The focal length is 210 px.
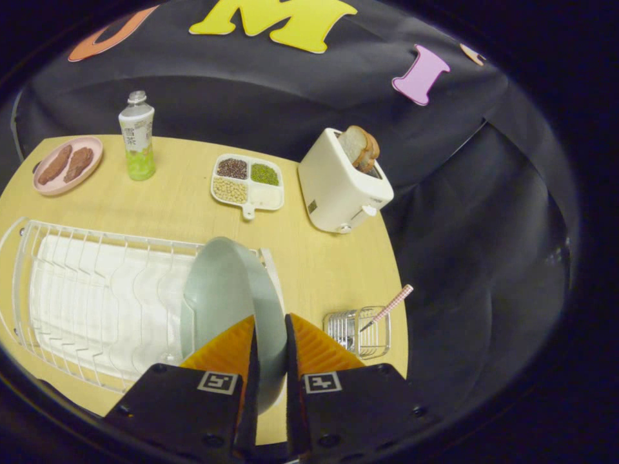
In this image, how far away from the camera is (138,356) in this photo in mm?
170

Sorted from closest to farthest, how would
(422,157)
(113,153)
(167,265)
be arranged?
(167,265) < (113,153) < (422,157)

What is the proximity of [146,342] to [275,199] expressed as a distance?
0.425m

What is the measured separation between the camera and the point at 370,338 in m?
0.396

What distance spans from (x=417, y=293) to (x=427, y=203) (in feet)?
1.481

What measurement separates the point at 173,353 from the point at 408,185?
105.4cm

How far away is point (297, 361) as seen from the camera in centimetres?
8.3

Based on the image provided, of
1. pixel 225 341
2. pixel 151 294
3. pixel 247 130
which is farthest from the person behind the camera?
pixel 247 130

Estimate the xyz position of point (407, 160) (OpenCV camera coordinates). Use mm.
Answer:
(413, -331, 730)

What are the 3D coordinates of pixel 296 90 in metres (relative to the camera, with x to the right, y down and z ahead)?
(-0.013, -0.434, 0.428)

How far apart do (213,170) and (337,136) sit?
12.11 inches

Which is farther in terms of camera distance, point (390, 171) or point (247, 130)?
point (390, 171)

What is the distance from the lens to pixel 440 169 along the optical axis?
2.527 feet

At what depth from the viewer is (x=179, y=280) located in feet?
0.910

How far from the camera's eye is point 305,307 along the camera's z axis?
37.5 cm

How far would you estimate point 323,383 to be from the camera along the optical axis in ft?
0.195

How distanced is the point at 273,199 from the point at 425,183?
76.6 centimetres

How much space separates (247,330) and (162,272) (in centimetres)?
25.2

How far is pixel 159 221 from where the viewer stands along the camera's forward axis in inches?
12.18

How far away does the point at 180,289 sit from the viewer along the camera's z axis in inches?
10.68

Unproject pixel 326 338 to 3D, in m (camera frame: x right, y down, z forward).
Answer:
(0.013, 0.072, 0.108)

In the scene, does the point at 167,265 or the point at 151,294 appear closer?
the point at 151,294

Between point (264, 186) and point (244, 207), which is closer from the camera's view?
point (244, 207)
